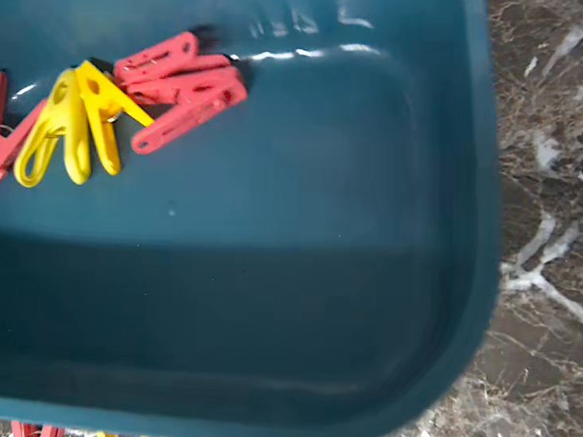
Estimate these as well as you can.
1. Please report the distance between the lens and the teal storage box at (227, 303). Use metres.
0.235m.
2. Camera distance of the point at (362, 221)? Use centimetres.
The camera is 23.2cm from the point at (362, 221).
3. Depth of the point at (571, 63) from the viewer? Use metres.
The camera is 0.234m from the point at (571, 63).
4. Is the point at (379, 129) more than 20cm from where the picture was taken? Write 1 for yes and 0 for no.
1
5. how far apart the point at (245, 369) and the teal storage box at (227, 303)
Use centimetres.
That's roughly 2.7cm.
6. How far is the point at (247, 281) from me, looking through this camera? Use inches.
Looks like 9.3in.
